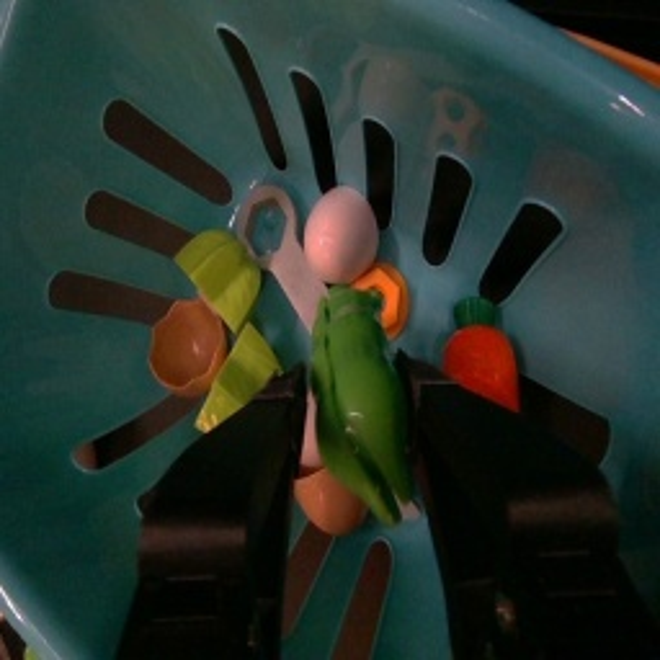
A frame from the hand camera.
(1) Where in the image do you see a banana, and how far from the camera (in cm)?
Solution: no banana visible
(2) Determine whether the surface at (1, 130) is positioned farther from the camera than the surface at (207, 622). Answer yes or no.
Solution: yes
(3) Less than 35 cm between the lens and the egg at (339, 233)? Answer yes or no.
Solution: yes
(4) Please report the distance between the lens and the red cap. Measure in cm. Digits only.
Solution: no red cap visible
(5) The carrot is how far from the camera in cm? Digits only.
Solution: 18.3
